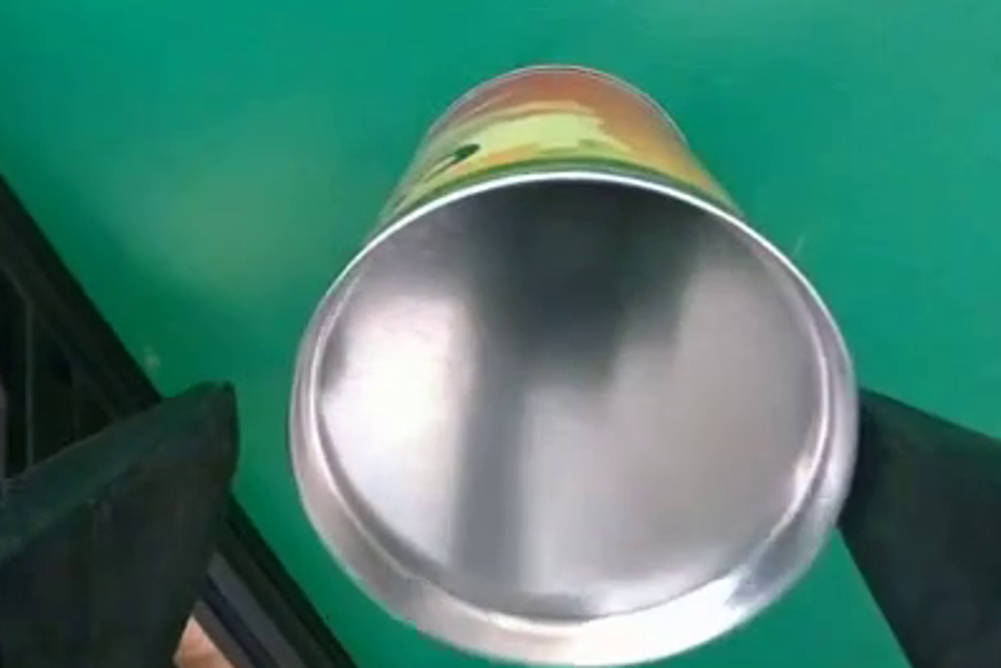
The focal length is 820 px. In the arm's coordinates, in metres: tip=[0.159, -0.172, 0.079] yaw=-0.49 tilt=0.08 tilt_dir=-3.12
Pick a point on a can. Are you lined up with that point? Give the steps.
Can: pixel (572, 418)
Spot straight below the gripper: (530, 416)
Error right in the picture ≈ 0.004 m
Error up in the picture ≈ 0.007 m
Picture right, in the arm's axes = (cos(yaw), sin(yaw)) = (cos(-0.49), sin(-0.49)) = (0.882, -0.471)
Picture up, in the arm's axes = (-sin(yaw), cos(yaw)) = (0.471, 0.882)
Move = error right * picture right + error up * picture up = 0.004 * (0.882, -0.471) + 0.007 * (0.471, 0.882) = (0.007, 0.004) m
Target = tip + move = (0.159, -0.172) + (0.007, 0.004) = (0.166, -0.168) m
Length of the move = sqrt(0.007^2 + 0.004^2) = 0.008 m
Lined up (within 0.02 m)? 0.008 < 0.02, so yes
